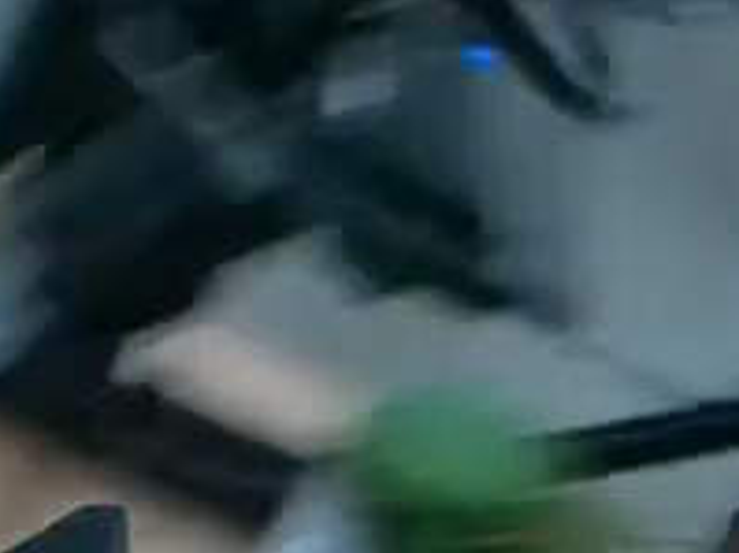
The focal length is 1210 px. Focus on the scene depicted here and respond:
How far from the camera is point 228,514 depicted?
58.6 centimetres

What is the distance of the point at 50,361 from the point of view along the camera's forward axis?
602mm

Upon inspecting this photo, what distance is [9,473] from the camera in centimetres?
54.4

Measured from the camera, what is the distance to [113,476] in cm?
57.4

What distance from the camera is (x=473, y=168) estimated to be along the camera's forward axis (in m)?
0.328

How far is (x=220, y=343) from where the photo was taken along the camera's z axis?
676 millimetres

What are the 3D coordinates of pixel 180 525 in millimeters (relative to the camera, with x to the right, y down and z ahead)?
(-92, 121, 574)

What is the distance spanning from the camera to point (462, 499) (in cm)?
43.2

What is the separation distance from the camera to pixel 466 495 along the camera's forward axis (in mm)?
434

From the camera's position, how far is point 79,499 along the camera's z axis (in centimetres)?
55.3
